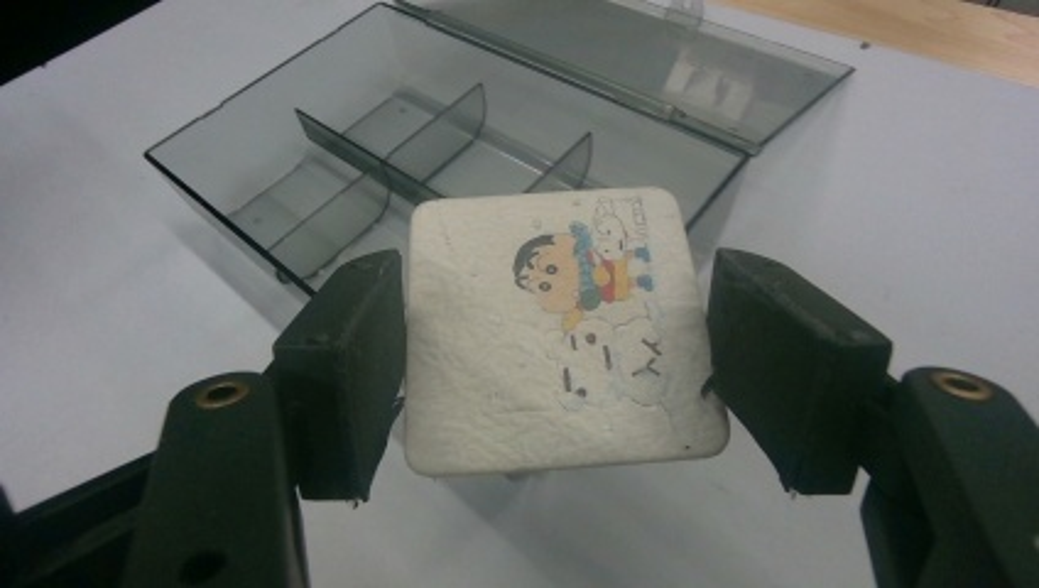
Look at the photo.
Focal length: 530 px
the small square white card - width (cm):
5
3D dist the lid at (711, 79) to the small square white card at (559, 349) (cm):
22
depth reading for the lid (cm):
26
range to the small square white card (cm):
9
